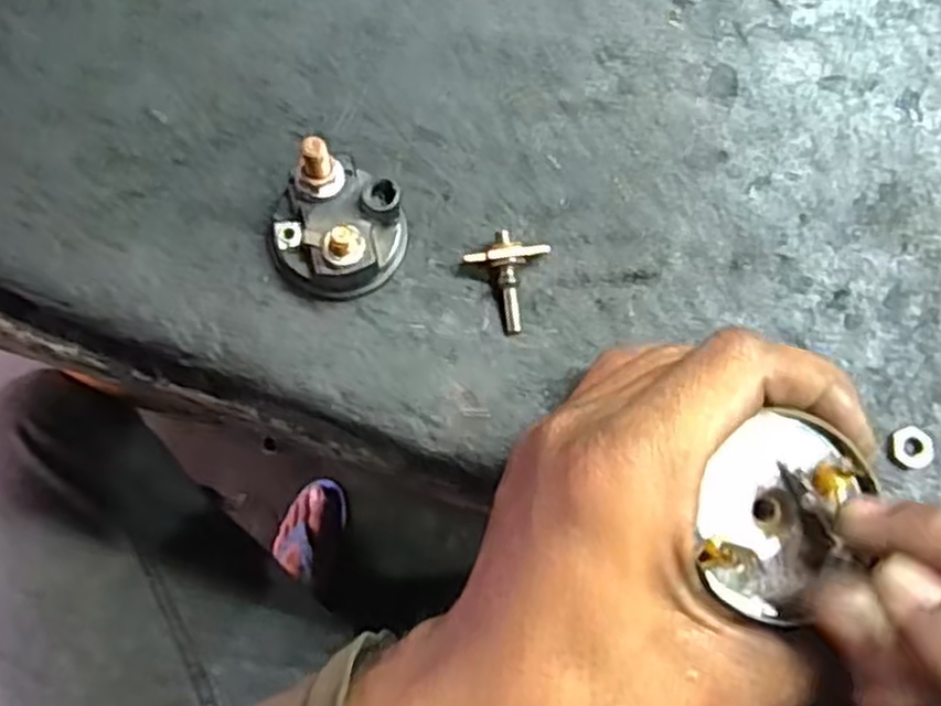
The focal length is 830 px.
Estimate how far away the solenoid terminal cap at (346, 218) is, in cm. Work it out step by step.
Edges: (320, 137), (320, 300)
True span ≈ 5.4 cm
Span in pixels = 300 - 137 = 163 px
Depth = focal length · true span / span in pixels = 830 · 5.4 / 163 = 27.5 cm
